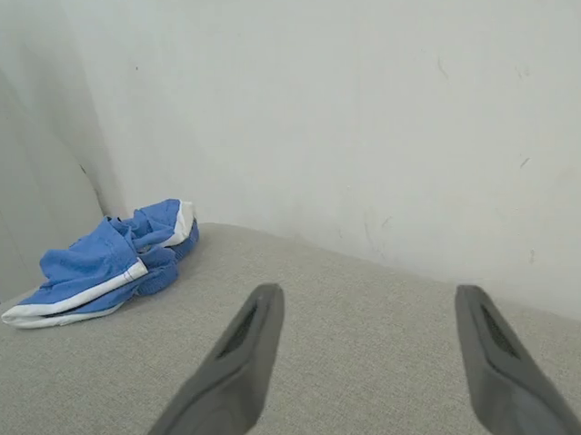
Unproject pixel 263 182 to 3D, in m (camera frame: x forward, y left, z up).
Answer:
(0.844, 0.048, 0.062)

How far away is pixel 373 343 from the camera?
0.392 meters

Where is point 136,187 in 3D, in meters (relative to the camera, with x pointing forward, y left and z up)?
(1.151, 0.359, 0.069)

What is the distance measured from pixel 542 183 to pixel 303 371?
0.365m

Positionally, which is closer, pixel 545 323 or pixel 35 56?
pixel 545 323

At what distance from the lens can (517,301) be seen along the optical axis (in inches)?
22.89

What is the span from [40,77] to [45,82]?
0.062ft

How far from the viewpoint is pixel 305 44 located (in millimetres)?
663

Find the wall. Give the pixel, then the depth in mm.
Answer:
[520,97], 485 mm

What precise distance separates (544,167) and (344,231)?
34.5 cm

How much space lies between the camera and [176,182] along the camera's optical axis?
3.386 feet

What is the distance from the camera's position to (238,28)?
0.737m

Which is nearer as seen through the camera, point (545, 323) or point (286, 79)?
point (545, 323)

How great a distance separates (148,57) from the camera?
91.2cm

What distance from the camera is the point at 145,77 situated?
3.107 feet

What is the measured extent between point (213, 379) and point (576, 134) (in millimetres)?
515

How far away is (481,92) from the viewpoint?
51.4 cm
